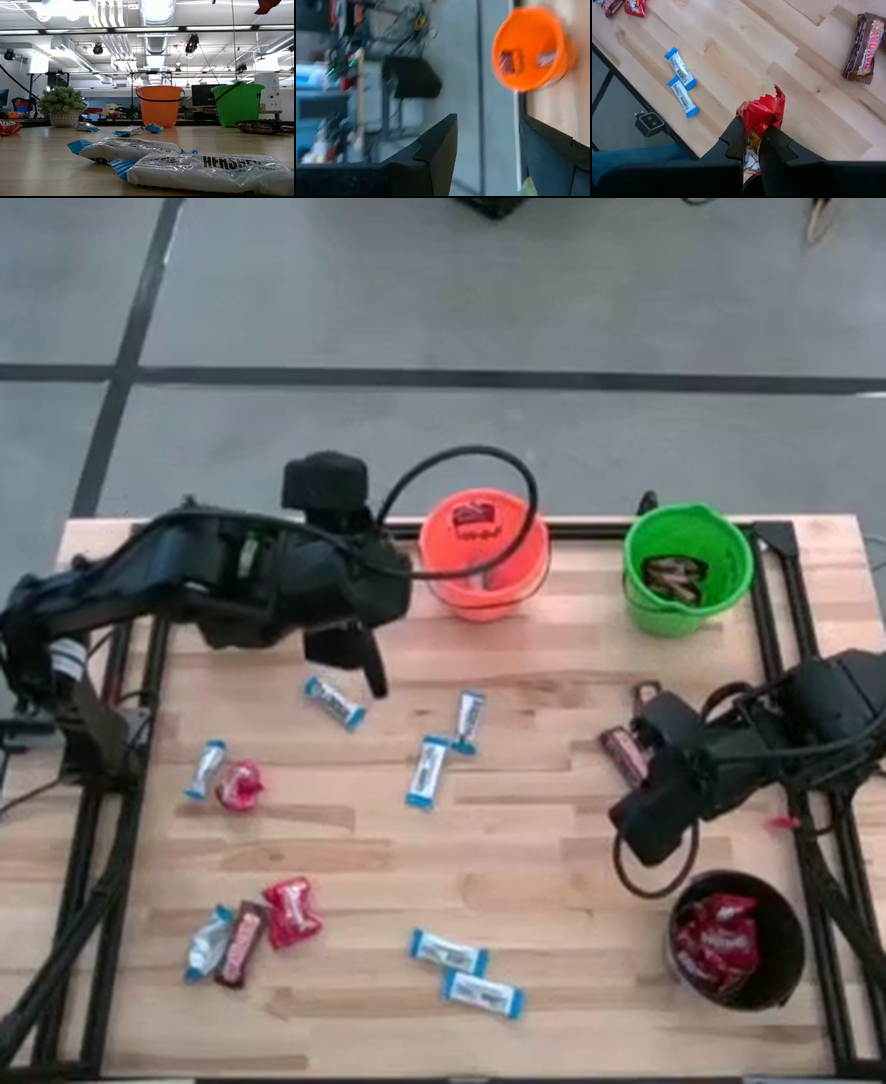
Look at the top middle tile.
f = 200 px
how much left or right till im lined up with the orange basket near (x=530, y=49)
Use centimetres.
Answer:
Right: 13.7 cm.
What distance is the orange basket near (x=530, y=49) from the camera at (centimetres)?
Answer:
49.4 cm.
